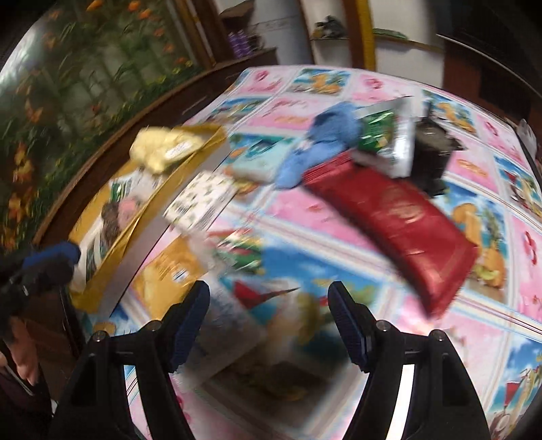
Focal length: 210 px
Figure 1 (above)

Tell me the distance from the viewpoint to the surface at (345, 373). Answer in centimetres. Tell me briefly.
Maybe 10.8 centimetres.
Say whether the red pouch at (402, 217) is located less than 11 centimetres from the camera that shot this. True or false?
false
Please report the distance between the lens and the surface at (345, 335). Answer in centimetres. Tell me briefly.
8.4 centimetres from the camera.
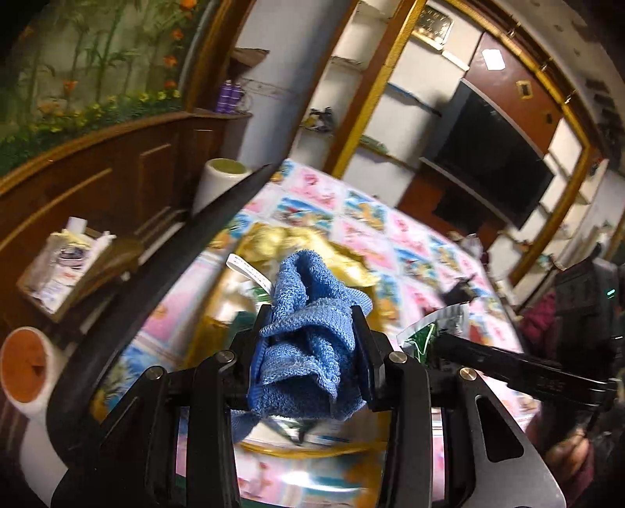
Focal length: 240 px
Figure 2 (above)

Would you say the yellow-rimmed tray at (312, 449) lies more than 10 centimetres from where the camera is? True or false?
true
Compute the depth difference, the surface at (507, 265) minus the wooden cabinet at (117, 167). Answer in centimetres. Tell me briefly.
Estimated 117.1 centimetres.
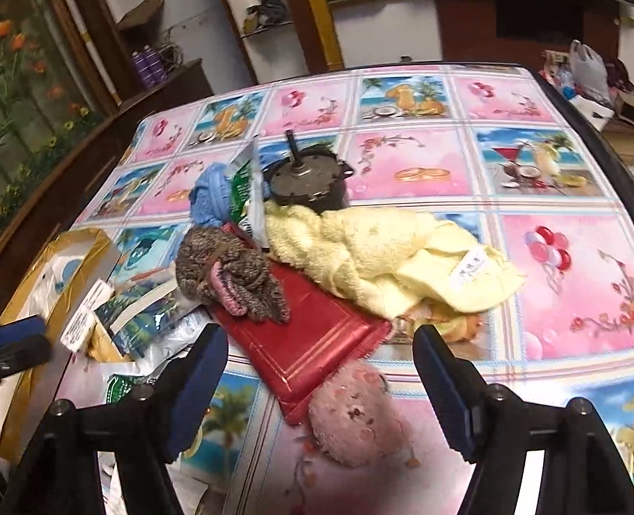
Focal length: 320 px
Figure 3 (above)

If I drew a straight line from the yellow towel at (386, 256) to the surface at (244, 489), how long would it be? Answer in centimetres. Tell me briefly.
Around 16.5 centimetres.
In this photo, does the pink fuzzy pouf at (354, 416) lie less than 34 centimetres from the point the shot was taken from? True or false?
true
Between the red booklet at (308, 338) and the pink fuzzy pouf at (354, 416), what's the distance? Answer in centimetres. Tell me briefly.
I get 5.6 centimetres.
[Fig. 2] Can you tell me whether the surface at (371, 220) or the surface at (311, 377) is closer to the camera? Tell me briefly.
The surface at (311, 377) is nearer the lens.
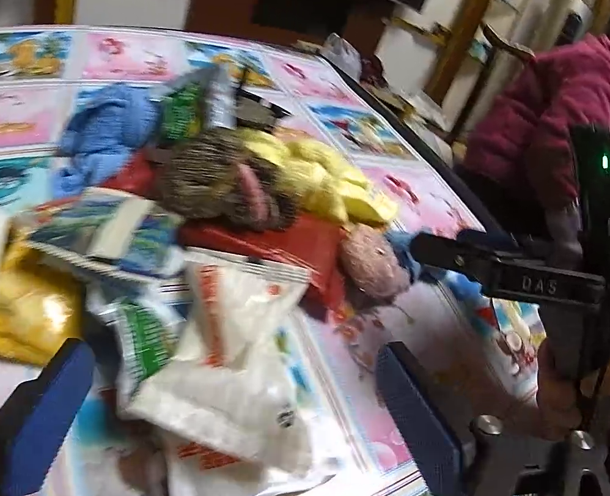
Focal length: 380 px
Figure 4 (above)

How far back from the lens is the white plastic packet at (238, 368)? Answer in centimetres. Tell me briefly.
Maybe 13.8 centimetres.
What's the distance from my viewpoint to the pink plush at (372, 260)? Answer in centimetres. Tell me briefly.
Roughly 24.9 centimetres.
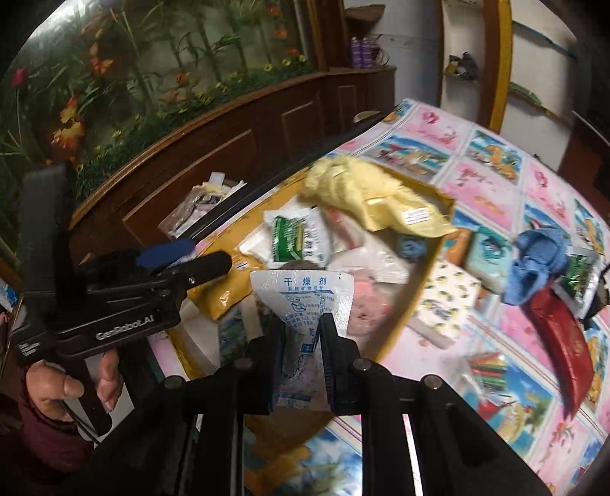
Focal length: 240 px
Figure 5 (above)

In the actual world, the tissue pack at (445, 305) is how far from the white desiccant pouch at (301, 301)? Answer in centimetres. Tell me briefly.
Just about 13.2 centimetres.
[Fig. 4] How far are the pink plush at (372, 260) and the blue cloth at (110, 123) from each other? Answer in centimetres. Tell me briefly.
Looks like 20.9 centimetres.
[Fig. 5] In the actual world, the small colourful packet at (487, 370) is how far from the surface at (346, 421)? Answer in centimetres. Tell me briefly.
12.8 centimetres or so.
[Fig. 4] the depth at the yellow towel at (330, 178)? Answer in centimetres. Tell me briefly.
Roughly 27.0 centimetres.
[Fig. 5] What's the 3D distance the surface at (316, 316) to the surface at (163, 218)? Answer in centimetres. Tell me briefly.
I'd say 92.7 centimetres.
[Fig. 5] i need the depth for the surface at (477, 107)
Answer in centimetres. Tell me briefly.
The surface at (477, 107) sits about 87.1 centimetres away.
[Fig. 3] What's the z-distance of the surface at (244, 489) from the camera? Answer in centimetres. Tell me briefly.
Somewhere near 14.7 centimetres.
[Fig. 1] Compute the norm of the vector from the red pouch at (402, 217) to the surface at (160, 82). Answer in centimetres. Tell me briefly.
I get 131.0 centimetres.
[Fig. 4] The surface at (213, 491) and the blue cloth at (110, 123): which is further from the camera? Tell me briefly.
The more distant is the blue cloth at (110, 123).
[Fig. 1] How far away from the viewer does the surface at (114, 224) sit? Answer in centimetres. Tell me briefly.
It's roughly 20.0 centimetres from the lens.
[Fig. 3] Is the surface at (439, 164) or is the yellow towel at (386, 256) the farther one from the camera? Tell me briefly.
My answer is the surface at (439, 164).
